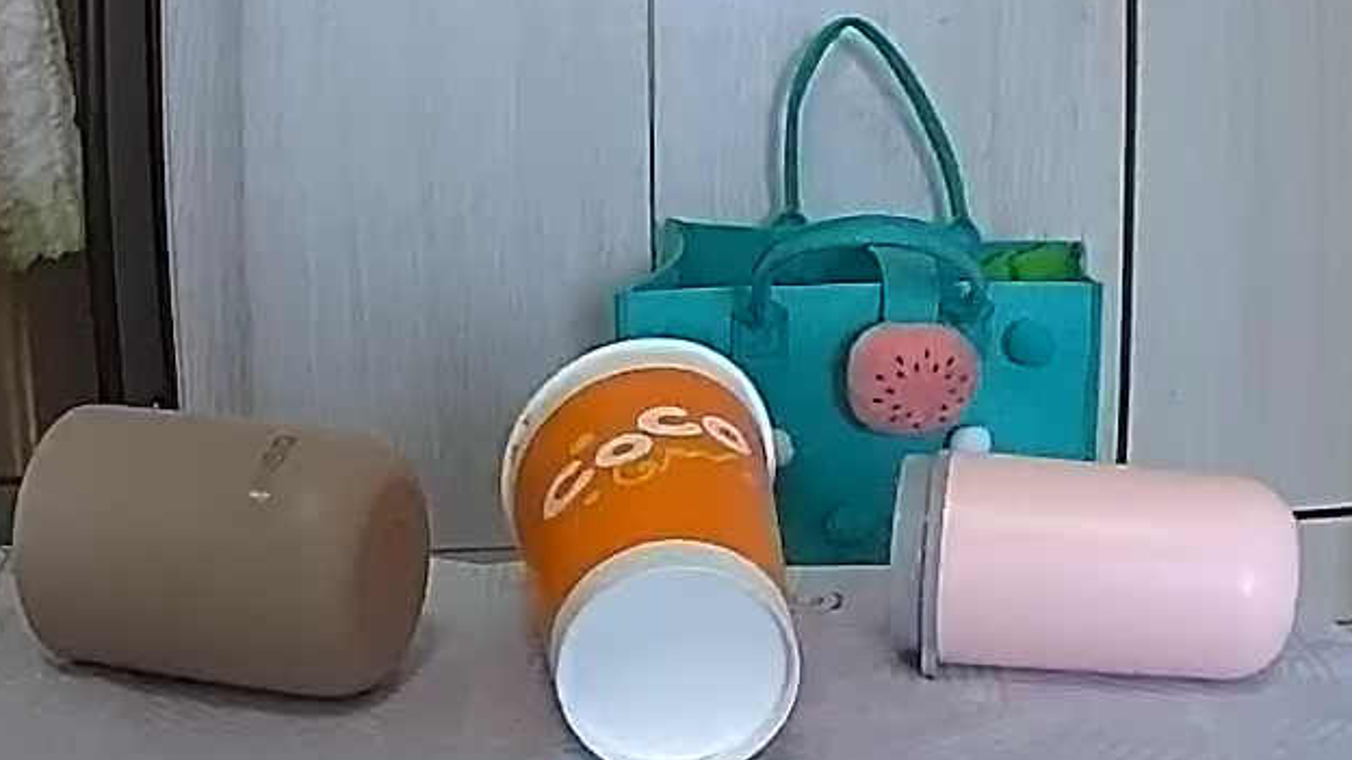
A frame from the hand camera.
Suppose a straight sweep across the picture passes the pink cup at column 1019, row 561 and then the orange paper cup at column 633, row 483. Does it end on the left or right side?
Left.
Pushing the pink cup at column 1019, row 561 leftward: does that bring it nearer the image centre?
Yes.
